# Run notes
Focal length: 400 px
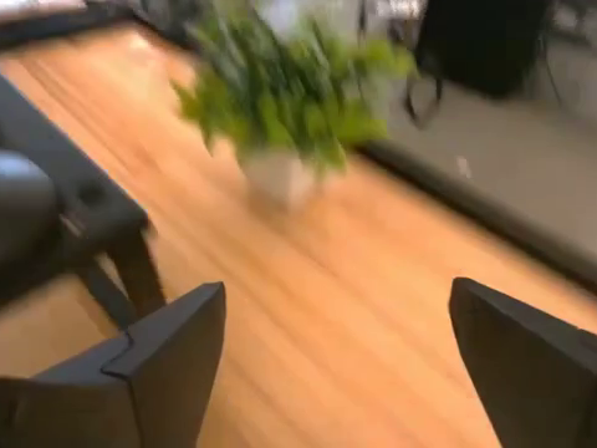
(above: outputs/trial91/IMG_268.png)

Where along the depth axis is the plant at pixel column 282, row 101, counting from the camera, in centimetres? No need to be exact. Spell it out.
twenty-seven centimetres
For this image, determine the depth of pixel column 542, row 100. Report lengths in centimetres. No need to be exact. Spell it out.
two hundred thirty centimetres
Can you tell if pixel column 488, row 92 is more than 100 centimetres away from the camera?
yes
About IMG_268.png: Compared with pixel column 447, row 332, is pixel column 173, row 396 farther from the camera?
no
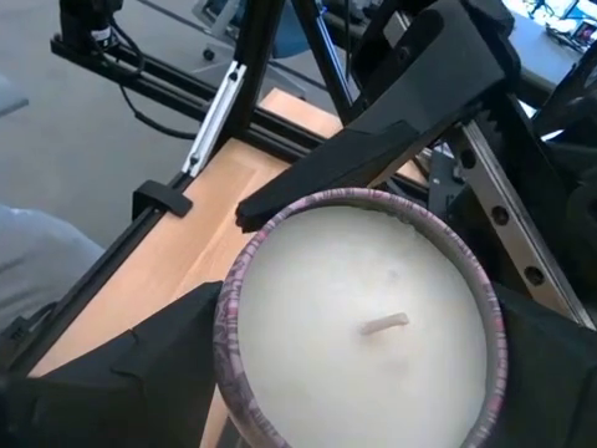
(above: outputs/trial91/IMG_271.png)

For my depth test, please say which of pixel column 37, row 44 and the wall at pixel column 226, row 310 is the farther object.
pixel column 37, row 44
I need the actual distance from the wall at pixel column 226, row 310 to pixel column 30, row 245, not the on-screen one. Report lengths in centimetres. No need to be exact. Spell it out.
fifty-nine centimetres
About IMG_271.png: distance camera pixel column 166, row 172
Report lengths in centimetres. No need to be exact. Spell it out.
one hundred thirty-four centimetres
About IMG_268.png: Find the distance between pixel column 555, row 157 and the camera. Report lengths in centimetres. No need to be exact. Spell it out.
one hundred ninety-three centimetres
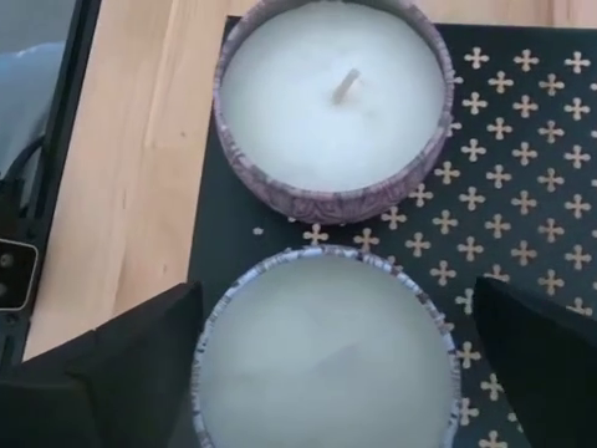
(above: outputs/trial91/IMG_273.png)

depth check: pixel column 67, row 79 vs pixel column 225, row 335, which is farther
pixel column 67, row 79
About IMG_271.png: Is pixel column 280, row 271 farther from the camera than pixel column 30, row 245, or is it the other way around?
pixel column 30, row 245
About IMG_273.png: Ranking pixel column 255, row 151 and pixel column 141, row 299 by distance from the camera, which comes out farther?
pixel column 141, row 299
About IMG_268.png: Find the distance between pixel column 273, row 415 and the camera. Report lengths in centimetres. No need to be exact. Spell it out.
twenty-three centimetres
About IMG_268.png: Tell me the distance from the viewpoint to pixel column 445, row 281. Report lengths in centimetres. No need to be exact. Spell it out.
thirty-one centimetres
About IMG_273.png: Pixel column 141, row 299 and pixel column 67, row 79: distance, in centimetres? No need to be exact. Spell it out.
seventeen centimetres
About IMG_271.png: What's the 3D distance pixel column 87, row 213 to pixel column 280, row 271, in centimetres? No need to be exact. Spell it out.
one hundred twenty-one centimetres
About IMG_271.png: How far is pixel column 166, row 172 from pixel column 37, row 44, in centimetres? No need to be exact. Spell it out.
seventy-eight centimetres
